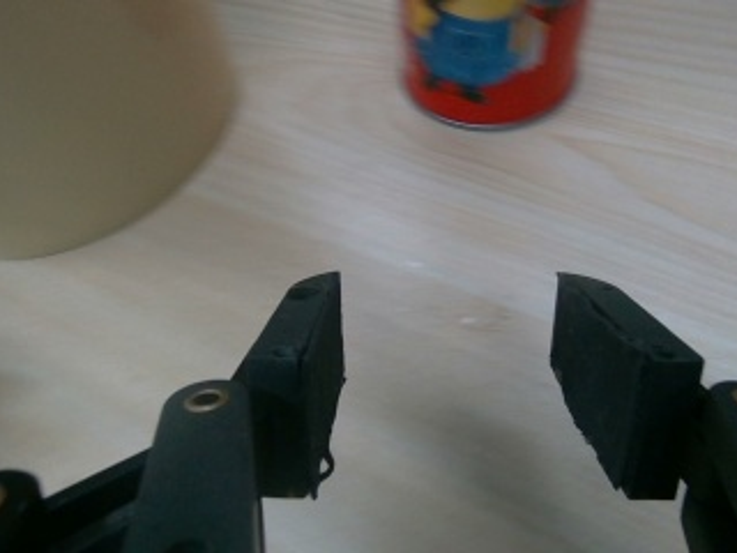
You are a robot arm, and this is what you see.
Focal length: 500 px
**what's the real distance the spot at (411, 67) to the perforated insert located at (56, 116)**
4.3 inches

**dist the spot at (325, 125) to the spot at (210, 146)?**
1.7 inches

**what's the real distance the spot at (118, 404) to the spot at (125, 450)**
0.5 inches

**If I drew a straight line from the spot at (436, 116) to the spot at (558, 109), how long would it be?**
1.7 inches

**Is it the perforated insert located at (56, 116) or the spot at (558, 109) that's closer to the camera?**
the perforated insert located at (56, 116)

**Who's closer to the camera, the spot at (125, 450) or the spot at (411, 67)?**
the spot at (125, 450)

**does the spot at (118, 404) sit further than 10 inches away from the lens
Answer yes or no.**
no

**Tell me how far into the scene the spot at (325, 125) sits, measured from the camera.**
7.4 inches

